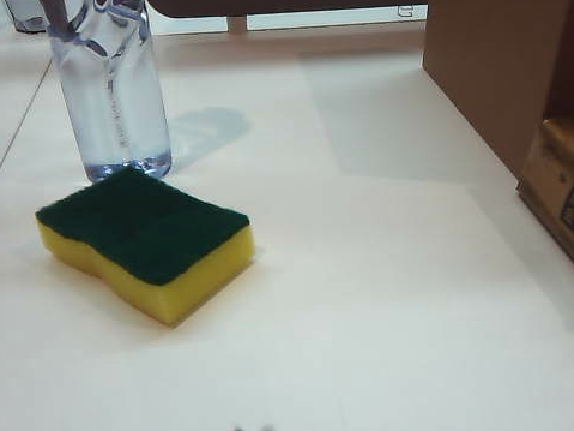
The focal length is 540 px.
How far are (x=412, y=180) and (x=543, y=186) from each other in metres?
0.088

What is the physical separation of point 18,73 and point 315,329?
0.453m

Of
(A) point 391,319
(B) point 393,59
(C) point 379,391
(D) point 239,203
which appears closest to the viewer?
(C) point 379,391

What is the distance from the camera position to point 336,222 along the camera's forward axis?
351mm

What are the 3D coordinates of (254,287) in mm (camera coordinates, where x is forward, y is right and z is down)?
(302, -18, 40)

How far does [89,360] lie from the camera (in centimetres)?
26.4

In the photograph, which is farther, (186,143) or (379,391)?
(186,143)

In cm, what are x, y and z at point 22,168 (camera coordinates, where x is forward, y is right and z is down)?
(41.3, -19.6, -3.4)

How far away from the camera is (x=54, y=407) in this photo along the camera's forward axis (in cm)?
24.2

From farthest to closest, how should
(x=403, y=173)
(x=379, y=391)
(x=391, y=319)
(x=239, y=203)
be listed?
(x=403, y=173)
(x=239, y=203)
(x=391, y=319)
(x=379, y=391)

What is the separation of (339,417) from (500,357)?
86 millimetres

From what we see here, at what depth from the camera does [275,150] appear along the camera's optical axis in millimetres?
430

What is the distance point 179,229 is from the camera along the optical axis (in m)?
0.299

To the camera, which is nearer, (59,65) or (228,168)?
(59,65)

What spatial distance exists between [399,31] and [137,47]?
16.17 inches

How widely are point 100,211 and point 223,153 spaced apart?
0.449 ft

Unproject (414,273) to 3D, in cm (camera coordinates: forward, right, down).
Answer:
(31.0, 7.3, 3.3)

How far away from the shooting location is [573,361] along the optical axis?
0.255 metres

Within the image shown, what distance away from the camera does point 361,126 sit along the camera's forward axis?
0.461 m

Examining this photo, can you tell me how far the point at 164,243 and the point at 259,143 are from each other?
17.2 cm

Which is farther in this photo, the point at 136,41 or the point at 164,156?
the point at 164,156

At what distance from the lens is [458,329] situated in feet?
0.898

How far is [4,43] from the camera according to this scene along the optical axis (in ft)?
2.108
